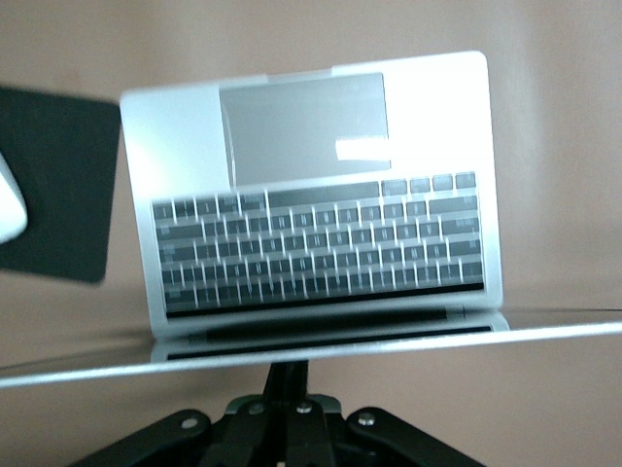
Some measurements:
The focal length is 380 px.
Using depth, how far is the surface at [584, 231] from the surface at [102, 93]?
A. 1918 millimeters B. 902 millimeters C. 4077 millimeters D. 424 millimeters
D. 424 millimeters
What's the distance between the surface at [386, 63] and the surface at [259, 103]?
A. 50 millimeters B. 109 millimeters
B. 109 millimeters
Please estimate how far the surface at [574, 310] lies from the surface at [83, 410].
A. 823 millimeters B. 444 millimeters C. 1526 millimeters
B. 444 millimeters
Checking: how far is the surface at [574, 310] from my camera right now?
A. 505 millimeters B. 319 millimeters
B. 319 millimeters
